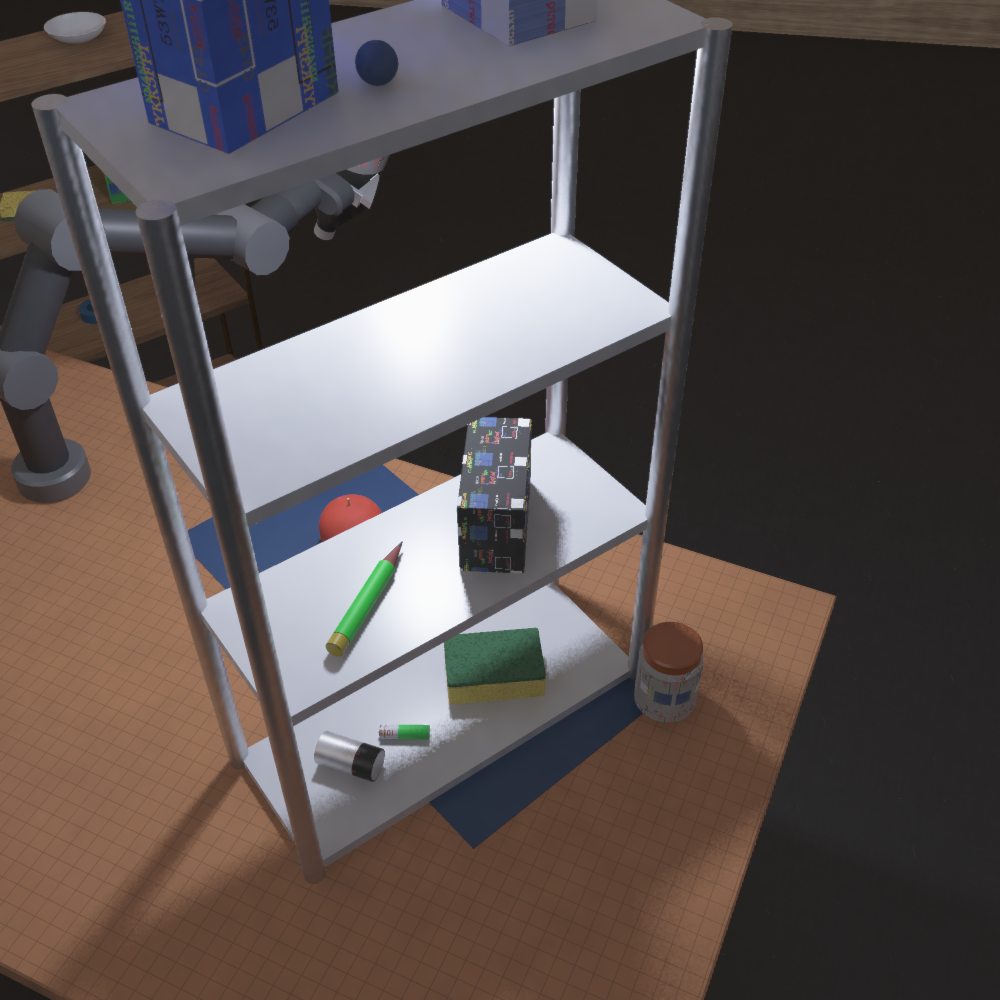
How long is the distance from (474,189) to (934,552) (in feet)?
5.331

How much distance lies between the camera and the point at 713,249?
295.7 cm

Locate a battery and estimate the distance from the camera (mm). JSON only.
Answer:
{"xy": [349, 756], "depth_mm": 1120}

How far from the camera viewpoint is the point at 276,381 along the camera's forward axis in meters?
0.858

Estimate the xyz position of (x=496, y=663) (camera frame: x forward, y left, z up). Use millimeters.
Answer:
(1193, 4, -167)

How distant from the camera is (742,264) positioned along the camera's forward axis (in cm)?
290.7

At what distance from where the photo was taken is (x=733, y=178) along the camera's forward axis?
3.212 m

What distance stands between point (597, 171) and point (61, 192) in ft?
8.809

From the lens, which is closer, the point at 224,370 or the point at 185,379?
the point at 185,379

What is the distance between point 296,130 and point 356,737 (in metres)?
0.682

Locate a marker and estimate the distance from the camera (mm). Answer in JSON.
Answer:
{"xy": [362, 603], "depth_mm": 981}

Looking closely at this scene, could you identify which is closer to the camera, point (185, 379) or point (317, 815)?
point (185, 379)

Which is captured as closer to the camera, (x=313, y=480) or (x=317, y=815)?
(x=313, y=480)

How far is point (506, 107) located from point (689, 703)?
0.680 metres

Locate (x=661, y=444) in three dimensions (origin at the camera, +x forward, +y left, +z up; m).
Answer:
(1.003, -0.139, 0.048)

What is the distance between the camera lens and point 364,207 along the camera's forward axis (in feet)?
5.384

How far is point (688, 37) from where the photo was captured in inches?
29.59

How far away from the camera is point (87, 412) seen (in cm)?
155.9

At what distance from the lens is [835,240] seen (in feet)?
9.787
